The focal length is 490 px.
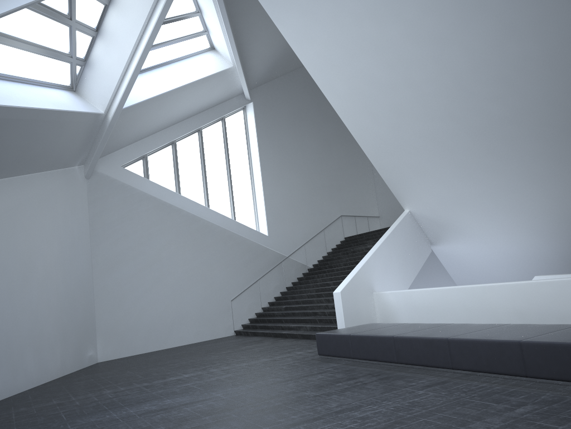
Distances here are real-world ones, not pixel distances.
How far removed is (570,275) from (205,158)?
44.3 ft

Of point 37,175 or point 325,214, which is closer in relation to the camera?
point 37,175

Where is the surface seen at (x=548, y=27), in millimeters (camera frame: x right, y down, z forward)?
(4491, -3196, 8447)

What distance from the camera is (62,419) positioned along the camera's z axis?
7456 mm

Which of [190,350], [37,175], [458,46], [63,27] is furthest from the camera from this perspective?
[190,350]

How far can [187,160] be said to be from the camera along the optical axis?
19091 millimetres

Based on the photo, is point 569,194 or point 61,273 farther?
point 61,273

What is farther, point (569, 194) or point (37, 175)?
point (37, 175)

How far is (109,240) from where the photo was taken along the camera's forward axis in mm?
15585

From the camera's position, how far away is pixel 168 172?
18.4m

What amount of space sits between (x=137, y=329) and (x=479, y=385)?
1181cm

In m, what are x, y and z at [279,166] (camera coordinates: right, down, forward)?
(-0.26, -2.11, 21.91)

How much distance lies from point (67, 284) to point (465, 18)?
1153 cm

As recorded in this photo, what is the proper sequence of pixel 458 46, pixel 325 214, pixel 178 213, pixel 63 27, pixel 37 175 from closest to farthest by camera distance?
pixel 458 46
pixel 63 27
pixel 37 175
pixel 178 213
pixel 325 214

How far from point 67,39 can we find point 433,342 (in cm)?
1069

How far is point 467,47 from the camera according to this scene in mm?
9861

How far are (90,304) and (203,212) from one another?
214 inches

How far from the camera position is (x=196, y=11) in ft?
51.9

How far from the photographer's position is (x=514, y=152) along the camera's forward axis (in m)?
11.7

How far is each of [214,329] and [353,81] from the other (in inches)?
394

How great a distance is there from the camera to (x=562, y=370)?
564 centimetres

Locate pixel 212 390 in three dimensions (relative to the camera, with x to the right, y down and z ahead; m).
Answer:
(-1.23, 2.95, 8.31)

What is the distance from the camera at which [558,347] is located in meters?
5.68
